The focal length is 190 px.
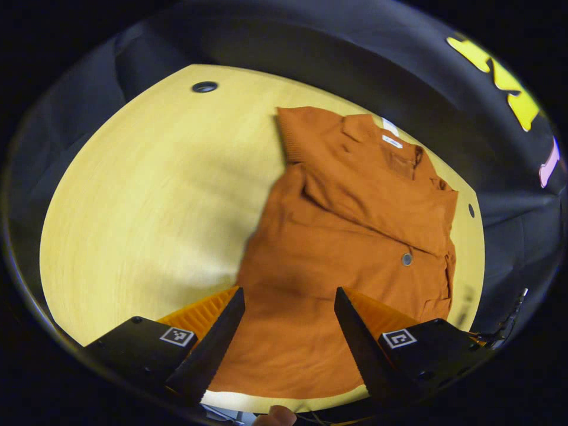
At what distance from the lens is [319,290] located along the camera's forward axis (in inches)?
8.26

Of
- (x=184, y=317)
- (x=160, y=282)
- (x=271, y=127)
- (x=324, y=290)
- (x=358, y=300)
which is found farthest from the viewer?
(x=271, y=127)

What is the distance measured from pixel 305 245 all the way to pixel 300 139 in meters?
0.18

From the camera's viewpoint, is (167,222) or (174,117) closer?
(167,222)

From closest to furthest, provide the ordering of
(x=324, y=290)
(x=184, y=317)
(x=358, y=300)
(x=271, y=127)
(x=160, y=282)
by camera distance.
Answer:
(x=184, y=317) → (x=358, y=300) → (x=160, y=282) → (x=324, y=290) → (x=271, y=127)

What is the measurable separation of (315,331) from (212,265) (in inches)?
6.06

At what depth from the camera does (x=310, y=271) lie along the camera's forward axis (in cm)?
21.5

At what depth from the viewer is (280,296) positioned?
0.648ft

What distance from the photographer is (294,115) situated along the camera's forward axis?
286 mm

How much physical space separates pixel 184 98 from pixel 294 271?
38.7 centimetres

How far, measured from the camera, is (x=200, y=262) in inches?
7.55

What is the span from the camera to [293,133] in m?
0.27

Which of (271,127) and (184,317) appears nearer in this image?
(184,317)

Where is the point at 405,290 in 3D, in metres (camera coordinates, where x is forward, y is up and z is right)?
(0.230, -0.140, 0.191)

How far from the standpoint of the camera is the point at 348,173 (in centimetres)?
27.7

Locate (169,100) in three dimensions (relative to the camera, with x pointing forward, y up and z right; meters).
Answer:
(0.252, 0.248, -0.225)

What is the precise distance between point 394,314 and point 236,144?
11.09 inches

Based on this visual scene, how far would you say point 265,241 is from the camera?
216mm

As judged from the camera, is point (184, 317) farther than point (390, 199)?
No

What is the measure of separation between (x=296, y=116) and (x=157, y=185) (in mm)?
251

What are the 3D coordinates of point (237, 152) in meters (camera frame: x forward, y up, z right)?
(0.247, 0.095, -0.066)

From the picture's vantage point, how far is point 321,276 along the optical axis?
21.6 centimetres

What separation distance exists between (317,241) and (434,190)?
12.77 inches
